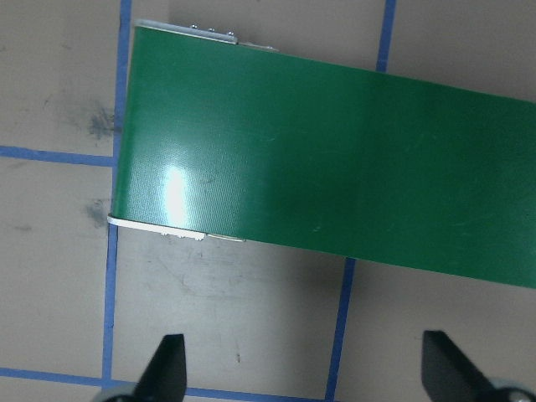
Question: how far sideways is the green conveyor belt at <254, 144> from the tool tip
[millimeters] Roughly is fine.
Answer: left by 25

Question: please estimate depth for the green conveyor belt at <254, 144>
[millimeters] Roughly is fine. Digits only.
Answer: 310

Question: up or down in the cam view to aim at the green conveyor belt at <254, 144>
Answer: up

